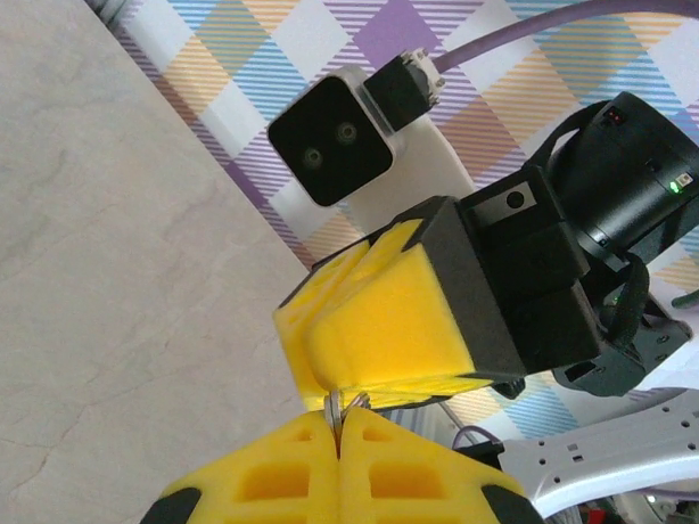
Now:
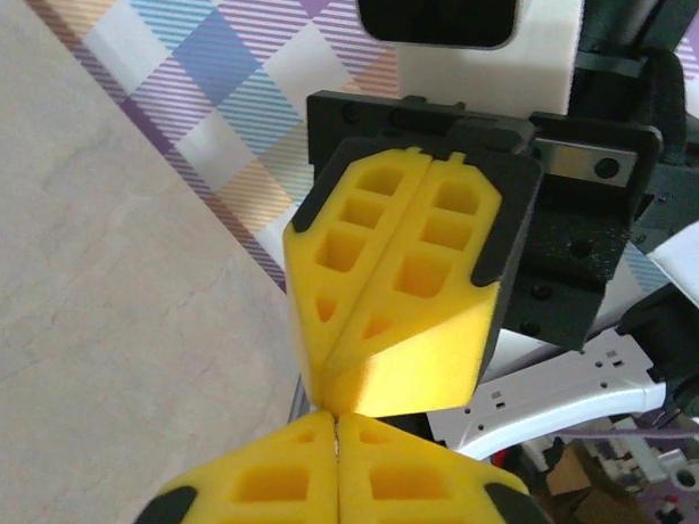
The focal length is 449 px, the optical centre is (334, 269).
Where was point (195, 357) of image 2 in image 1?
[278, 388]
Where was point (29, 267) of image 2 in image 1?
[150, 302]
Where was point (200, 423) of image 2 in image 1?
hidden
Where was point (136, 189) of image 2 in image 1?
[235, 239]
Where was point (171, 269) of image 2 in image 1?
[261, 309]
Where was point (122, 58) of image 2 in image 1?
[228, 129]
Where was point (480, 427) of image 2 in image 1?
[557, 480]
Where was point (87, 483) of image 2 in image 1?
hidden
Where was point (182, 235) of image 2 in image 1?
[272, 279]
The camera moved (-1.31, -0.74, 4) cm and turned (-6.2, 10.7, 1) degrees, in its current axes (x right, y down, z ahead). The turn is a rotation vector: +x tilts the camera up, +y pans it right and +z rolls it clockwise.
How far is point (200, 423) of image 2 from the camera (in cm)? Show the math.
Match in image 1: hidden, so can't triangulate
Depth by eye ≈ 39.6 cm
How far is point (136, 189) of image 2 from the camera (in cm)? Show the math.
Match in image 1: (235, 239)
Lens distortion: small
Corrected for the turn = (235, 239) rotated by (6.2, -10.7, -1) degrees = (139, 189)
Shift in x = 139 − 136 = 3 px, too small to triangulate
Depth by eye ≈ 50.1 cm
